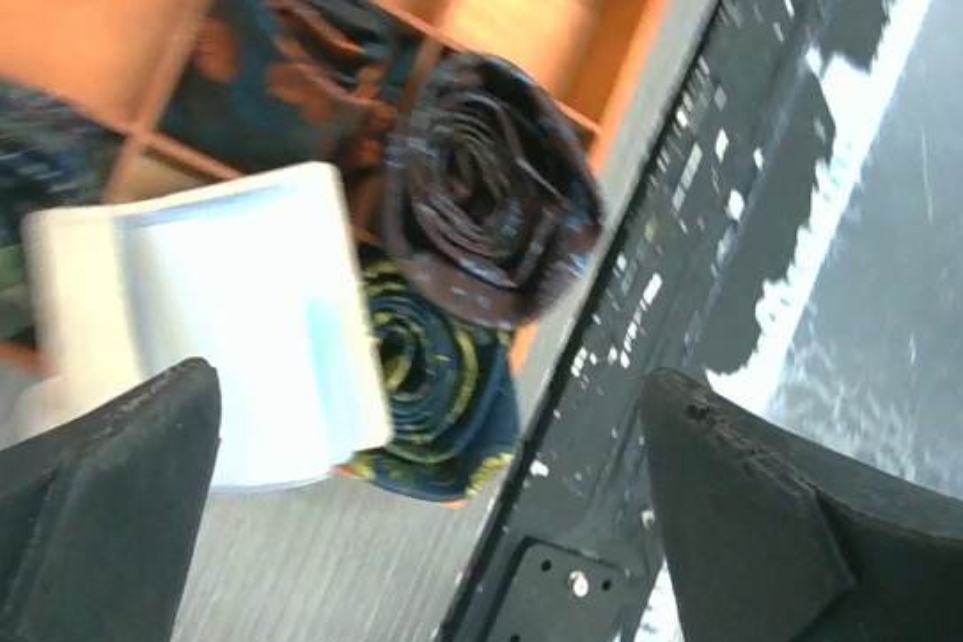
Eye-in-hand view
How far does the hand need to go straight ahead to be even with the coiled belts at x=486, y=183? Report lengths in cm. 16.0 cm
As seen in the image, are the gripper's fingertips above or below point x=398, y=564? Above
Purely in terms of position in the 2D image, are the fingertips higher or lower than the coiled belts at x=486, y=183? Lower
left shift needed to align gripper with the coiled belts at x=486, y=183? No
